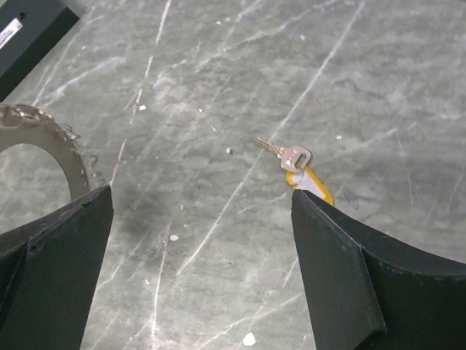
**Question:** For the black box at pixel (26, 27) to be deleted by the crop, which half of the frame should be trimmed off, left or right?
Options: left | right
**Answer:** left

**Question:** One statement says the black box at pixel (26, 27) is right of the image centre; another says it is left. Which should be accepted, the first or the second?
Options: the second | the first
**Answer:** the second

